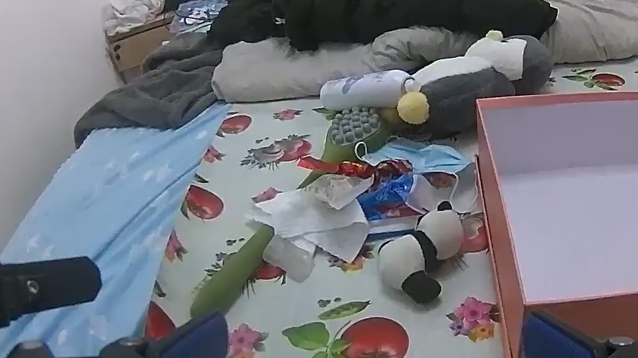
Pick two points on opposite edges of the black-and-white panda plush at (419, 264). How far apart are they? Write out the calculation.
Actual size ~ 9.9 cm
Edges: (390, 286), (463, 232)
Size in pixels = sqrt((463 - 390)**2 + (286 - 232)**2) = 91 px
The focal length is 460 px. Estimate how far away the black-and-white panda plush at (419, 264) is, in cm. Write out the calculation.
Distance from the camera = focal length * actual size / size in pixels = 460 * 9.9 / 91 = 50.0 cm
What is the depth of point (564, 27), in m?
0.85
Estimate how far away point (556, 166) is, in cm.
62.4
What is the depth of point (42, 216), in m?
0.74
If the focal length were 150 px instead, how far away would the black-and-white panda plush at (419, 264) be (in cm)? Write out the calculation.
Distance from the camera = focal length * actual size / size in pixels = 150 * 9.9 / 91 = 16.3 cm
